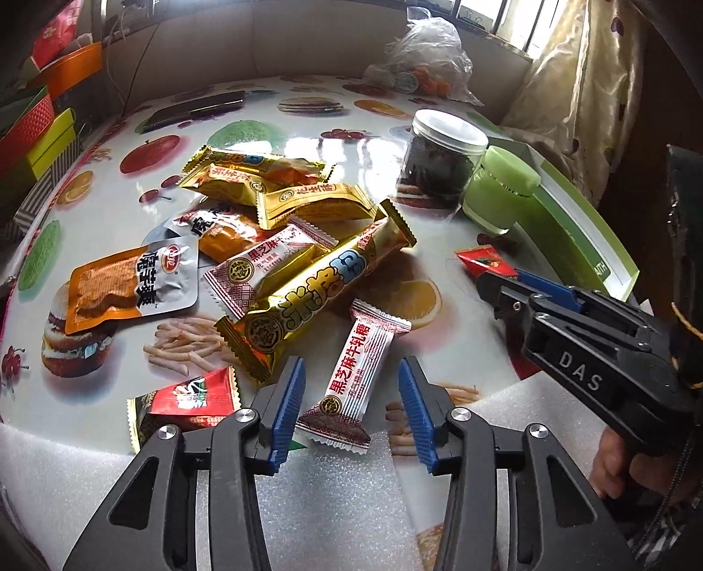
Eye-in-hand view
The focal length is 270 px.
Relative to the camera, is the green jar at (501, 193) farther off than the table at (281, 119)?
no
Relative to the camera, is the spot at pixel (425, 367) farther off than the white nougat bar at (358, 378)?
yes
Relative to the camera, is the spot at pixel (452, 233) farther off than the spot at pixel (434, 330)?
yes
